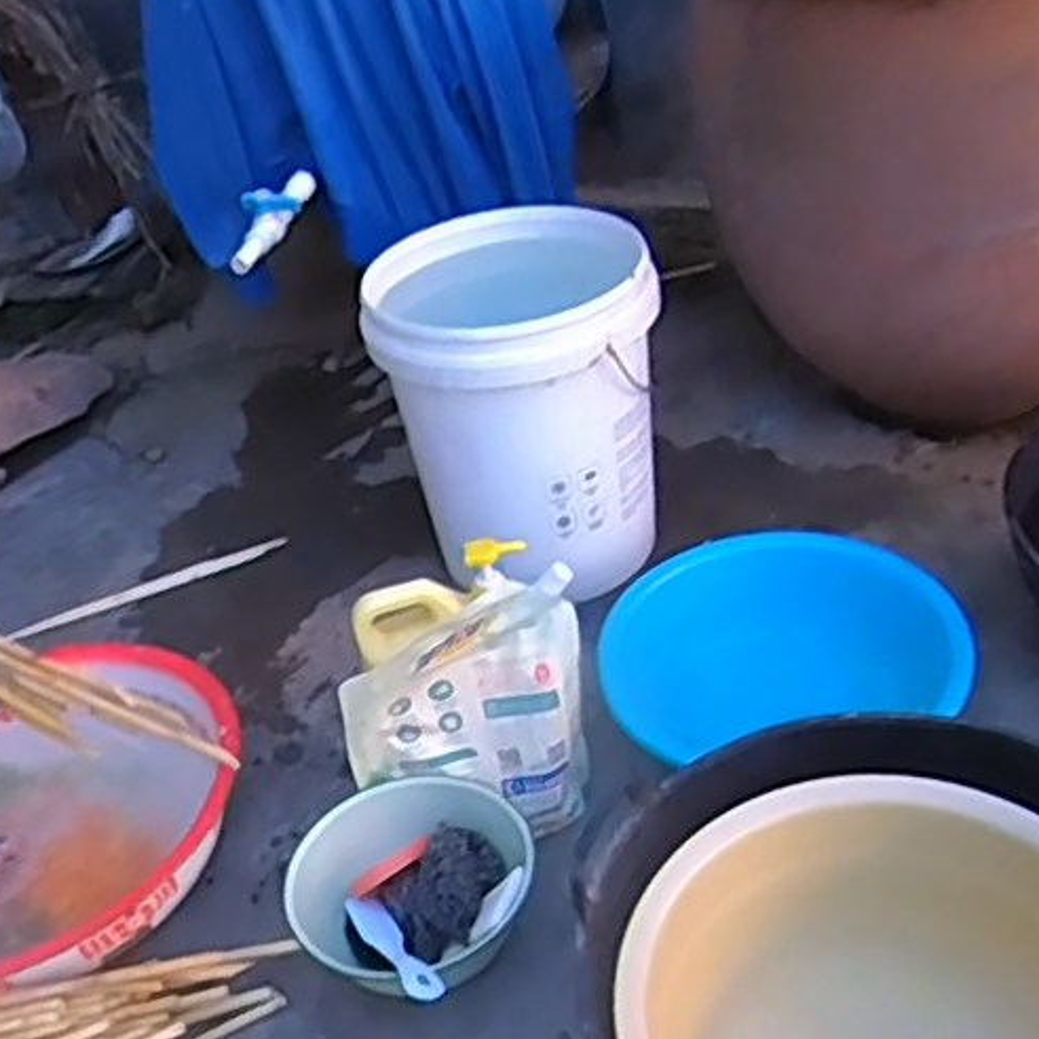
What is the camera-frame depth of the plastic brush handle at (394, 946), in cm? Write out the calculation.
Edge pixels: (351, 897), (437, 1001)
True span parallel to the image plane: about 10.7 cm
Span in the image = sqrt((437 - 351)^2 + (1001 - 897)^2) = 135 px
Focal length: about 1180 px
Distance from the camera = focal length * true span / span in the image = 1180 * 10.7 / 135 = 93.5 cm
